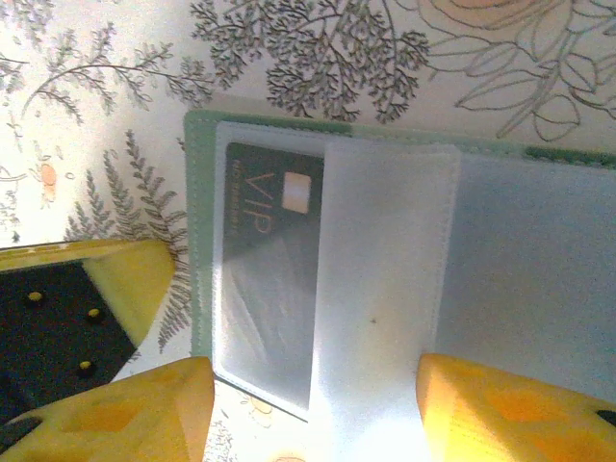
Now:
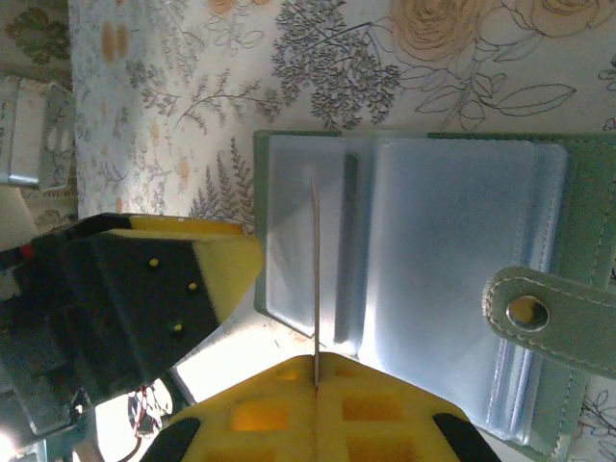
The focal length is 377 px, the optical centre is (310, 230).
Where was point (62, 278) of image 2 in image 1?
out of view
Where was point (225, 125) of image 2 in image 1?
[115, 112]
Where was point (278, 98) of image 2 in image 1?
[207, 74]
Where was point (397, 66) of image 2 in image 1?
[425, 34]
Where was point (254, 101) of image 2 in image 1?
[164, 77]
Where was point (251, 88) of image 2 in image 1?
[156, 55]
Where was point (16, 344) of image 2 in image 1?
out of view
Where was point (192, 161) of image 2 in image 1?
[60, 162]
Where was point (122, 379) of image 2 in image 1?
moved
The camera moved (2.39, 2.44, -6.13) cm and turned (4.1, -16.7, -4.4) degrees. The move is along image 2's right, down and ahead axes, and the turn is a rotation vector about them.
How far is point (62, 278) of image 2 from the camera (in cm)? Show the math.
Match in image 1: out of view, so can't triangulate
Estimated depth ~ 13.3 cm
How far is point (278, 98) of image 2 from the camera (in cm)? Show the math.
Match in image 1: (207, 74)
Lens distortion: small
Corrected for the turn = (207, 74) rotated by (-4.1, 16.7, 4.4) degrees = (331, 106)
Parallax in x = 331 - 278 = 53 px
Pixels from centre = 331 - 310 = 21 px
Depth = (focal length * move right - pixels from centre * move ahead) / parallax = (377 * 2.39 - 21 * (-6.13)) / 53 = (901.03 - (-128.73)) / 53 = 1029.76 / 53 = 19.4 cm
